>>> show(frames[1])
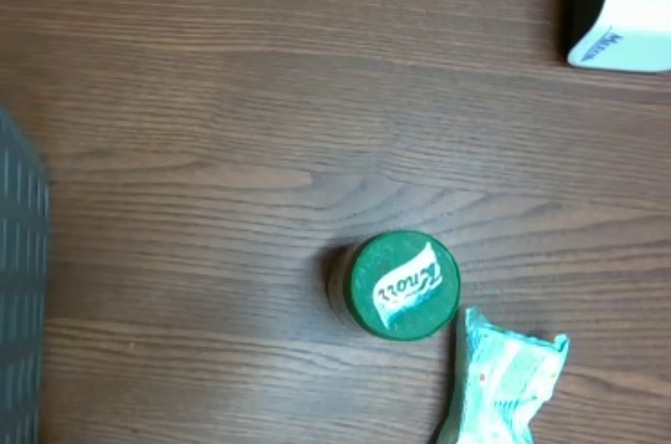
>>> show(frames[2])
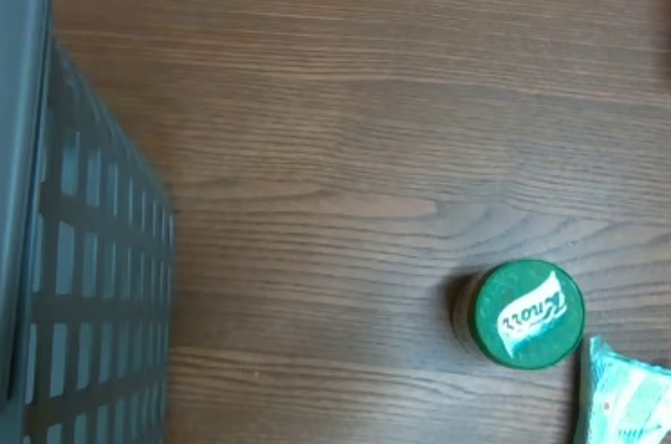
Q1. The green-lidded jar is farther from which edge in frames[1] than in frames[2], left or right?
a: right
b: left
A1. a: right

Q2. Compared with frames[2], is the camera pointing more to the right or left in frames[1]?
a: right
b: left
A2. a: right

